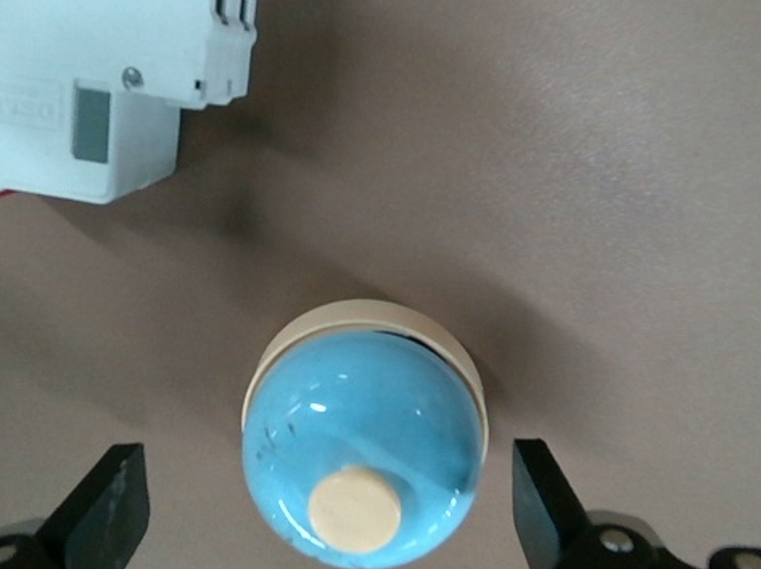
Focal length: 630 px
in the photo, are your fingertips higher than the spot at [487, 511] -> yes
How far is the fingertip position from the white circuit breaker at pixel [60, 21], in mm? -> 119 millimetres
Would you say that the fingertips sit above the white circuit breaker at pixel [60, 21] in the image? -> no
